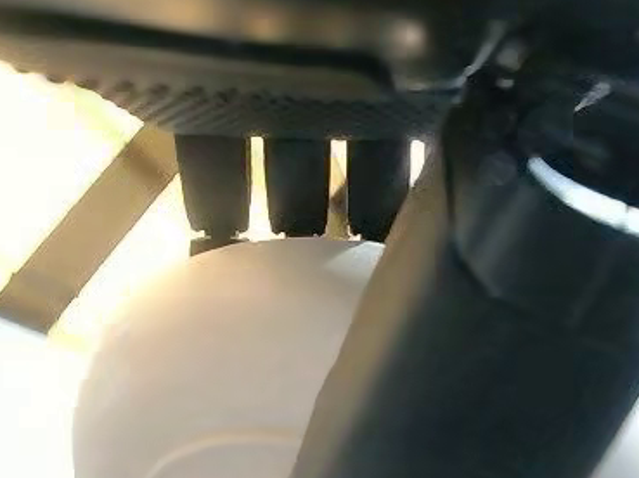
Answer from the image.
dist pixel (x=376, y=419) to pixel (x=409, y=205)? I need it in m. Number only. 0.027
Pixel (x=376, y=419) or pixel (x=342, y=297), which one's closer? pixel (x=376, y=419)
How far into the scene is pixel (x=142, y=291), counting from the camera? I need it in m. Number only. 0.117
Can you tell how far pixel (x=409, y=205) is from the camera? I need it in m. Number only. 0.062
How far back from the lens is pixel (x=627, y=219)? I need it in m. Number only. 0.047
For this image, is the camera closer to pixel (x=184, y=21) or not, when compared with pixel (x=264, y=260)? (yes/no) Yes.
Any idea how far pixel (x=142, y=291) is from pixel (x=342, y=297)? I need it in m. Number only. 0.046
